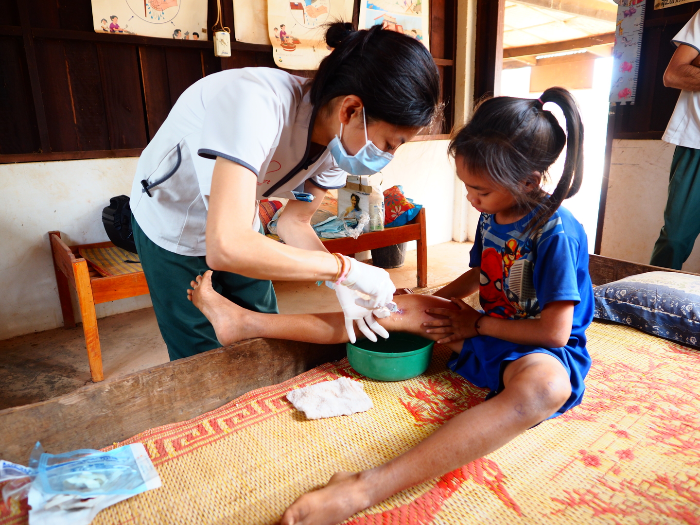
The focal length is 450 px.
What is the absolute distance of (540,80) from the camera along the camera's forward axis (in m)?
7.74

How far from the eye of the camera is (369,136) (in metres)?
1.10

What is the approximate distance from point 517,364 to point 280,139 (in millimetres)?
823

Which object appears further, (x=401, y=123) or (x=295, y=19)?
(x=295, y=19)

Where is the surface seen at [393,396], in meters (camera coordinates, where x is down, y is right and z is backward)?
(0.40, 0.13, -1.34)

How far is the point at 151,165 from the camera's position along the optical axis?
124cm

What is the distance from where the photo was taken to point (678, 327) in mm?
1654

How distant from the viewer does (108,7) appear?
8.61ft

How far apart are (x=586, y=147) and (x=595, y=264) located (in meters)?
1.14

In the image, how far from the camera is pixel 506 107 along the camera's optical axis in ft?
3.91

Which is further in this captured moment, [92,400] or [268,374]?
[268,374]

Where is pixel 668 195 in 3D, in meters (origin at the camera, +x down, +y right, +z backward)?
(-0.42, 2.00, -2.85)

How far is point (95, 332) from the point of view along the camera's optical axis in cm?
210

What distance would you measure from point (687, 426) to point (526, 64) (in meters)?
8.21

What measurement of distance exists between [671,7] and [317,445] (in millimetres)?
3579

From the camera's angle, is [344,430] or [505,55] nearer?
[344,430]

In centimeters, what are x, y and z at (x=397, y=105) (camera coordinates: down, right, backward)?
(-35, 11, -101)

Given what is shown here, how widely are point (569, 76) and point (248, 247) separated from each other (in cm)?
816

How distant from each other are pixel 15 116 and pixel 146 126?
690 mm

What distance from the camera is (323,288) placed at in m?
3.48

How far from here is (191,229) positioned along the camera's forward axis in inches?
49.1

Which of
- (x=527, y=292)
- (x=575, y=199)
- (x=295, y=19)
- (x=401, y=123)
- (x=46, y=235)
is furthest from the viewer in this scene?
(x=575, y=199)

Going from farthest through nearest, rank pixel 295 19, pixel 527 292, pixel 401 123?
1. pixel 295 19
2. pixel 527 292
3. pixel 401 123
